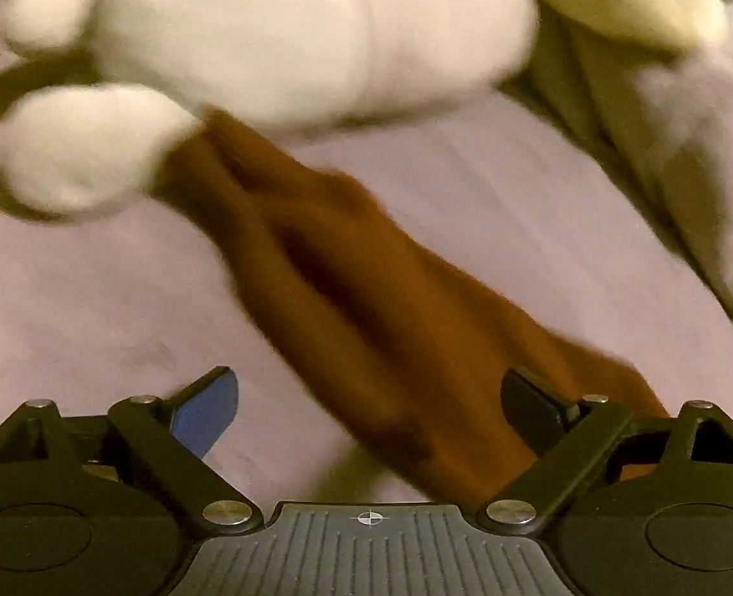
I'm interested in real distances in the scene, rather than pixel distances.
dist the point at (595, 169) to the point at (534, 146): 3.3 inches.
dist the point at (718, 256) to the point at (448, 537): 18.3 inches.
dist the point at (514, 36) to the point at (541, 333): 10.6 inches.
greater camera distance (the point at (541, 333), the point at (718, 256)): The point at (718, 256).
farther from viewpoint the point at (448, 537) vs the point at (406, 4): The point at (406, 4).
